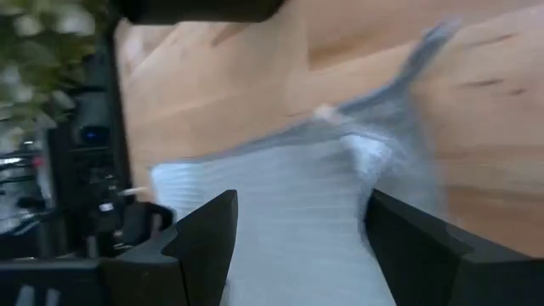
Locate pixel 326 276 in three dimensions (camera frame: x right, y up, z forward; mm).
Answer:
(30, -70, 158)

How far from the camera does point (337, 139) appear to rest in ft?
0.454

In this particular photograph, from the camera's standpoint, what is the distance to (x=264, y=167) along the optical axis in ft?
0.630

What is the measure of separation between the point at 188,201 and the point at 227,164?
112mm

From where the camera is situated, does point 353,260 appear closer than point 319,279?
Yes

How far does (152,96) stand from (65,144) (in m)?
0.630

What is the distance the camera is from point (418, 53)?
0.108 metres

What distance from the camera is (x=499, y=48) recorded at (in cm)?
8.9

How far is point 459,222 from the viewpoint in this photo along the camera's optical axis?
0.338 ft

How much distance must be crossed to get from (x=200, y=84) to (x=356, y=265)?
206 mm

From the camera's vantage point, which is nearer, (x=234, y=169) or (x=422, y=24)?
(x=422, y=24)

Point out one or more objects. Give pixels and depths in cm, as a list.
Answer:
- towel (289, 204): 17.6 cm

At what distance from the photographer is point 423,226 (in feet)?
0.234

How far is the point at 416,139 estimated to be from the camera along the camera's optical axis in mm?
110

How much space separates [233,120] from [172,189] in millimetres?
179

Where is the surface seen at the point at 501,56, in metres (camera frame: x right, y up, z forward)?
(0.073, 0.032, 0.088)

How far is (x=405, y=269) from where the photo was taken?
0.249ft
